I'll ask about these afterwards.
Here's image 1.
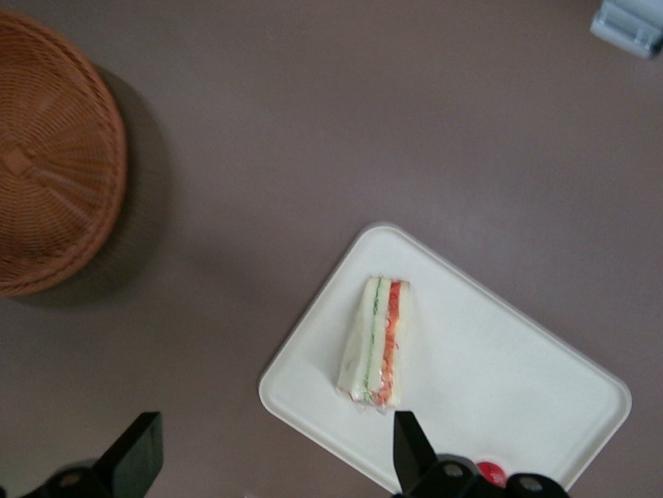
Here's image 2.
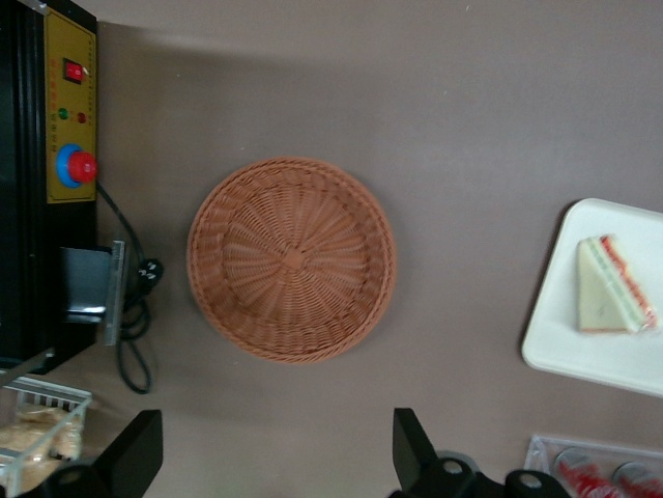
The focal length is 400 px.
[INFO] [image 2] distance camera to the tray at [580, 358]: 61.7 cm
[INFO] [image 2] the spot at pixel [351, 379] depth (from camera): 64.2 cm
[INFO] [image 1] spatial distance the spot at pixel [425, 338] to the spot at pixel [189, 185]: 32.7 cm
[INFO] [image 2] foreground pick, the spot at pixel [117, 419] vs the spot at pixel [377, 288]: the spot at pixel [377, 288]
